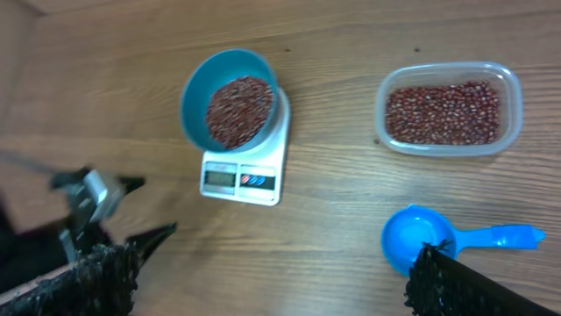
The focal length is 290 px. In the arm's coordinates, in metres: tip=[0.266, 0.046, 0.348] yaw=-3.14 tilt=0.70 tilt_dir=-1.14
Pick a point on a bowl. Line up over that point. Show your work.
Bowl: pixel (444, 74)
Going straight down, the gripper lands at: (357, 224)
Offset right in the picture ≈ 0.124 m
Offset up in the picture ≈ 0.195 m
Picture right, in the arm's axes = (cos(yaw), sin(yaw)) = (cos(-3.14), sin(-3.14)) = (-1.000, -0.002)
Picture up, in the arm's axes = (-sin(yaw), cos(yaw)) = (0.002, -1.000)
Move = offset right * picture right + offset up * picture up = 0.124 * (-1.000, -0.002) + 0.195 * (0.002, -1.000) = (-0.124, -0.195) m
Goal = tip + move = (0.266, 0.046) + (-0.124, -0.195) = (0.142, -0.149) m
Length of the move = sqrt((-0.124)^2 + (-0.195)^2) = 0.231 m
Lined up before the move (within 0.02 m)? 0.231 >= 0.02, so no
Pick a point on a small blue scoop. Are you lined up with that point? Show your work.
Small blue scoop: pixel (415, 226)
Going straight down, the gripper lands at: (357, 224)
Offset right in the picture ≈ 0.078 m
Offset up in the picture ≈ -0.001 m
Picture right, in the arm's axes = (cos(yaw), sin(yaw)) = (cos(-3.14), sin(-3.14)) = (-1.000, -0.002)
Picture up, in the arm's axes = (-sin(yaw), cos(yaw)) = (0.002, -1.000)
Move = offset right * picture right + offset up * picture up = 0.078 * (-1.000, -0.002) + (-0.001) * (0.002, -1.000) = (-0.078, 0.001) m
Goal = tip + move = (0.266, 0.046) + (-0.078, 0.001) = (0.188, 0.047) m
Length of the move = sqrt((-0.078)^2 + 0.001^2) = 0.078 m
Lined up (within 0.02 m)? 0.078 >= 0.02, so no
